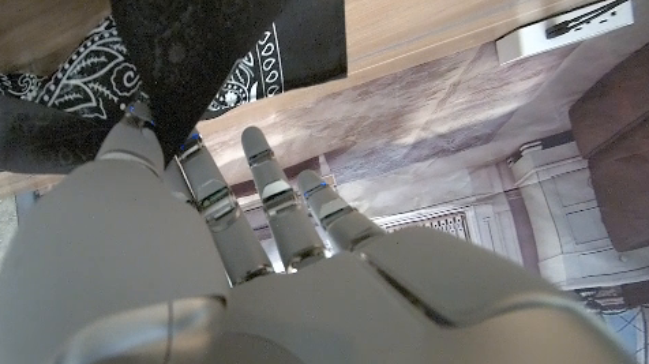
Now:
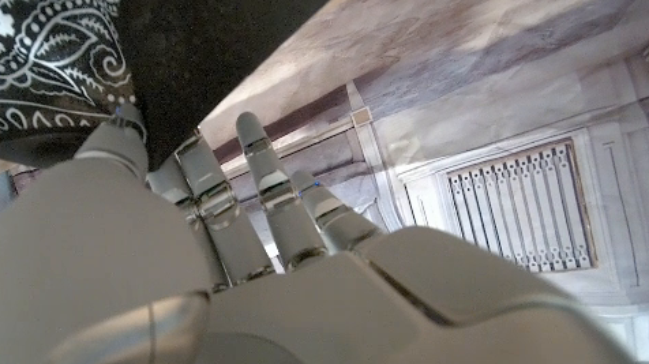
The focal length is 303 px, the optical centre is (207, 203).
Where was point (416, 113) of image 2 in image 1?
[366, 183]
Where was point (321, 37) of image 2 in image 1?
[303, 119]
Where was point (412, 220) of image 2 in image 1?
hidden
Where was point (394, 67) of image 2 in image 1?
[352, 149]
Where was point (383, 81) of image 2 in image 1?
[344, 157]
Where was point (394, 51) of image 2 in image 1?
[353, 137]
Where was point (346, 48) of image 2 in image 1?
[320, 130]
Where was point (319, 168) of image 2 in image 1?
hidden
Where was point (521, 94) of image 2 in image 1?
[434, 178]
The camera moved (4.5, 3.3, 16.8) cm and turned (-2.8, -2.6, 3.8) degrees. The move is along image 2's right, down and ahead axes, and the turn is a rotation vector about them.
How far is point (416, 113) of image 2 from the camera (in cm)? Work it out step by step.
Same point in image 1: (366, 183)
Lens distortion: small, but non-square pixels can throw off triangulation
Depth by eye: about 47.7 cm
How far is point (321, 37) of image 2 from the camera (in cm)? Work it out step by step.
Same point in image 1: (303, 119)
Lens distortion: small, but non-square pixels can throw off triangulation
Depth by eye: about 52.5 cm
